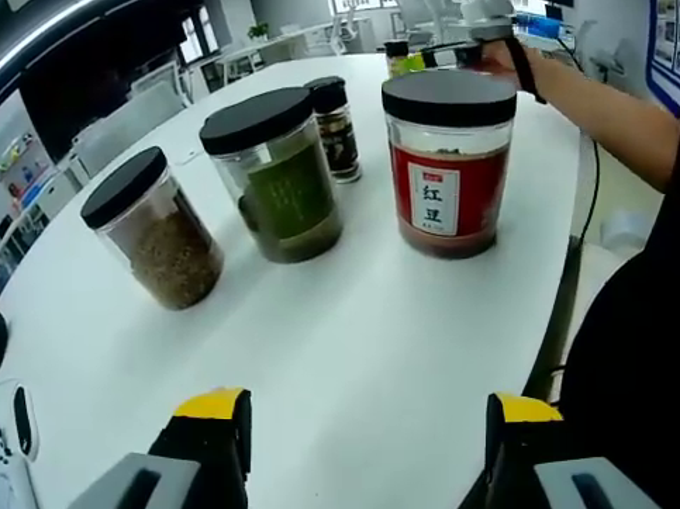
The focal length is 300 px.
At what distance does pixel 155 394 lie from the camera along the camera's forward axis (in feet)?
0.601

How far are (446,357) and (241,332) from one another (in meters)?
0.145

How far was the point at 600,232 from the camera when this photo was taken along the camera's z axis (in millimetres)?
321

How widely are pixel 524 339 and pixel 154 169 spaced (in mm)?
271

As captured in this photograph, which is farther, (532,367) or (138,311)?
(138,311)

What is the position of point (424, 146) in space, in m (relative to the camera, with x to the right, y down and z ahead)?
(0.045, -0.059, 0.150)

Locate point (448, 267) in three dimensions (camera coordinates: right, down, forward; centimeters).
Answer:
(7.9, 1.0, 20.7)

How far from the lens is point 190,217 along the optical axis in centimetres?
21.7

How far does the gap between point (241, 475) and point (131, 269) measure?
7.63 inches

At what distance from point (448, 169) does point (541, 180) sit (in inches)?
7.03

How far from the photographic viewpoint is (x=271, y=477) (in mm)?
135

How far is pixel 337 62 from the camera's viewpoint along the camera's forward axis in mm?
810

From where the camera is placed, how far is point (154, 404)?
0.178 m

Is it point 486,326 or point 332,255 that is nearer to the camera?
point 486,326

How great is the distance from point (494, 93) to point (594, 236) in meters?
0.355

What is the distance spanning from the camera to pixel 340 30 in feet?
9.956

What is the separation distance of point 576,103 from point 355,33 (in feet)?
15.111

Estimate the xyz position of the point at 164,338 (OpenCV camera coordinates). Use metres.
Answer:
(-0.154, 0.071, 0.218)

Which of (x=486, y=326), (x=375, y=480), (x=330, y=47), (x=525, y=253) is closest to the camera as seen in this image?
(x=375, y=480)

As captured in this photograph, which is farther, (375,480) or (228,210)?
(228,210)

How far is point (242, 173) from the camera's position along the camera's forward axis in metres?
0.178

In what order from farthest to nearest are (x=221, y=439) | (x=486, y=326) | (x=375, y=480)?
(x=486, y=326) → (x=375, y=480) → (x=221, y=439)

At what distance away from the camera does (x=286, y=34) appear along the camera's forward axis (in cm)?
373.9
